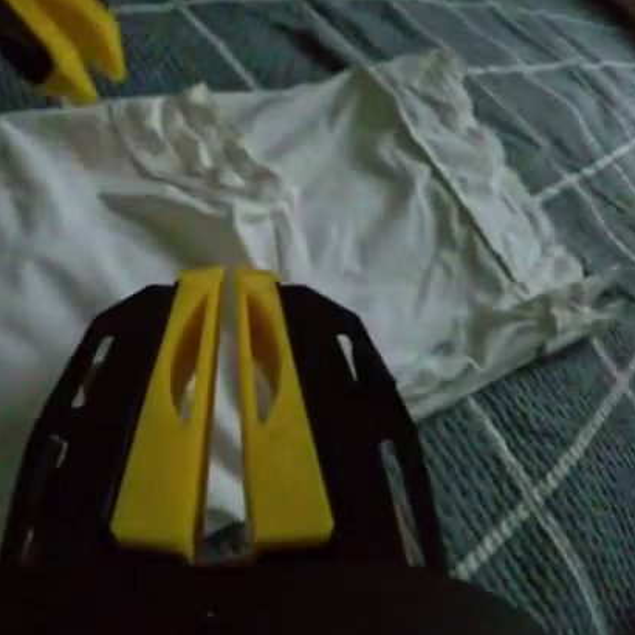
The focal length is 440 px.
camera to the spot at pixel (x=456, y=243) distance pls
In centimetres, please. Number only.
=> 33.4
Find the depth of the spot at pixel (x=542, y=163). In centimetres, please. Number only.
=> 47.2
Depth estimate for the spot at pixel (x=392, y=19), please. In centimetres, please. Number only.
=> 53.5
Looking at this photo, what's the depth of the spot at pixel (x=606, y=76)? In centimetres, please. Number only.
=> 76.9
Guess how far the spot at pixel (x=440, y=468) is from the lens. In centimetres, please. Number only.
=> 26.4
